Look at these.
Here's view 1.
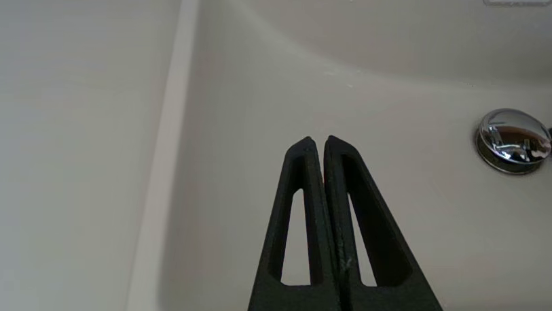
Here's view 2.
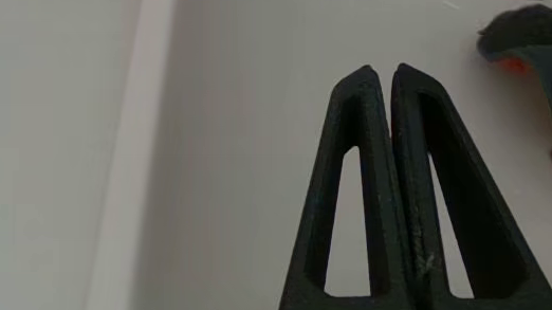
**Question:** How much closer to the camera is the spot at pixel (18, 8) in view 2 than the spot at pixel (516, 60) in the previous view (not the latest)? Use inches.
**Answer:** 2.6 inches.

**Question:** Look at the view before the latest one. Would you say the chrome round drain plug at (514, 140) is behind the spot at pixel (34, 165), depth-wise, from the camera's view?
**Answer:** Yes.

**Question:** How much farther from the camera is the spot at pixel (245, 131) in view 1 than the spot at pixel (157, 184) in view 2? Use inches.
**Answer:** 5.1 inches.

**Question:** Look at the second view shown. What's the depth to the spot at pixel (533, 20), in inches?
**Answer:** 14.7 inches.

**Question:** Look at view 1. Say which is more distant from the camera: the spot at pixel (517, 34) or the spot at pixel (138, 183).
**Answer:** The spot at pixel (517, 34).

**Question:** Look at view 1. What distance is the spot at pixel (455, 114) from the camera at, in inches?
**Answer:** 18.4 inches.

